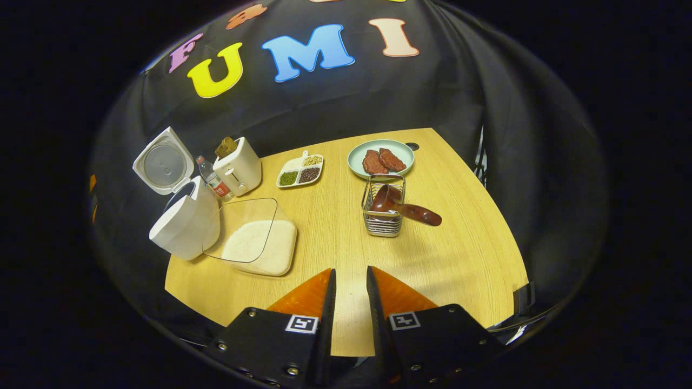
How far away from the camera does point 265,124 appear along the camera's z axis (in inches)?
25.31

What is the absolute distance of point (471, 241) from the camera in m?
0.266

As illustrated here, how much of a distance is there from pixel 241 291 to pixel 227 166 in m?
0.409

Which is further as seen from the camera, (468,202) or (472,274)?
(468,202)

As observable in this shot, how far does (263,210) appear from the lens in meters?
0.373

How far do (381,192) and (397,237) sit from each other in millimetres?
107

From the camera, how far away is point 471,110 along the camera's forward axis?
0.526 m

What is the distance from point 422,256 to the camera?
27.9 centimetres

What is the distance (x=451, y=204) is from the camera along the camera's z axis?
343 millimetres

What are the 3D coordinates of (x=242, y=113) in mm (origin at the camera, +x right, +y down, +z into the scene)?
(-468, -436, 580)

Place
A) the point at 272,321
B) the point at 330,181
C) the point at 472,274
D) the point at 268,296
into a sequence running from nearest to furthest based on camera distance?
the point at 272,321
the point at 472,274
the point at 268,296
the point at 330,181

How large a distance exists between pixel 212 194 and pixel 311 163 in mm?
383

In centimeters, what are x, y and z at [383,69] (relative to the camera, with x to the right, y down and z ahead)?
(14.9, -60.6, 50.9)

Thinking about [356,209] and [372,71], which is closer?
[356,209]

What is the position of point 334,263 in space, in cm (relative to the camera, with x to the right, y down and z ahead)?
(-2.4, 14.3, 31.4)

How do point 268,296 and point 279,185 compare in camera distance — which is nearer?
point 268,296

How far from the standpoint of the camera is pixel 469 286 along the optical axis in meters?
0.206

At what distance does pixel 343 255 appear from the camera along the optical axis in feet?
1.061

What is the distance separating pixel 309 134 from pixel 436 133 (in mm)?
530

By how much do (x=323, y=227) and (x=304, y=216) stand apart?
6.4cm

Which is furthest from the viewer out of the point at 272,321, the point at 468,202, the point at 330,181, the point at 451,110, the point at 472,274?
the point at 451,110

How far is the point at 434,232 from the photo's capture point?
30.6 cm

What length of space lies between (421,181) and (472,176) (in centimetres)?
16.0
